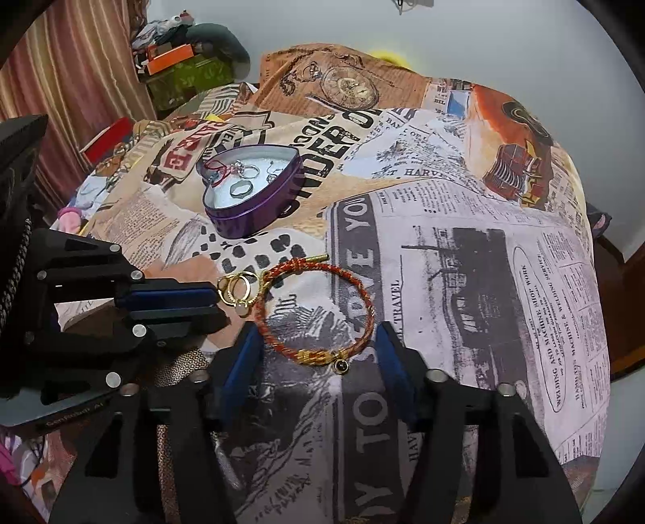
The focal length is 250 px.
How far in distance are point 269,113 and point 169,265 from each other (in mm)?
393

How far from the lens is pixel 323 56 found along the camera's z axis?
15.90 inches

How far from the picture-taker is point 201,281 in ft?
0.440

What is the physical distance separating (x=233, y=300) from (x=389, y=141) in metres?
0.256

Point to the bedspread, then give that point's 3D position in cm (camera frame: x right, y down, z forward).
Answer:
(483, 250), at (12.0, -1.2, 14.7)

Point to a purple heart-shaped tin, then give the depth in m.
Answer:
(266, 209), 0.196 m

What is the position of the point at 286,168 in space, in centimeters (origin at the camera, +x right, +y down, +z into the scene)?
(-2.3, -8.3, 19.8)

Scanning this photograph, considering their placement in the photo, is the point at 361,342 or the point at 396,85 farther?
the point at 396,85

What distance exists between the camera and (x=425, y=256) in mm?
140

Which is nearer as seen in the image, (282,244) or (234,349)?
(234,349)

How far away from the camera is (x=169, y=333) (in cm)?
10.0

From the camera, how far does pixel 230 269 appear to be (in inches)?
5.46

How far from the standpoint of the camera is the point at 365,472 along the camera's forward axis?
72mm

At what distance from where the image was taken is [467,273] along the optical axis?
0.138 m

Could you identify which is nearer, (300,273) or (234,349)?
(234,349)

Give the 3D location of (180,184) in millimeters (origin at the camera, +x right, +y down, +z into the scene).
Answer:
(-161, -100, 258)

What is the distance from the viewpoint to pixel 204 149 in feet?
0.900

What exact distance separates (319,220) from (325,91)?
1.370 ft

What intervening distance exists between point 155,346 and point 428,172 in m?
0.233

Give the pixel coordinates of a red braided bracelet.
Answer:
(318, 310)
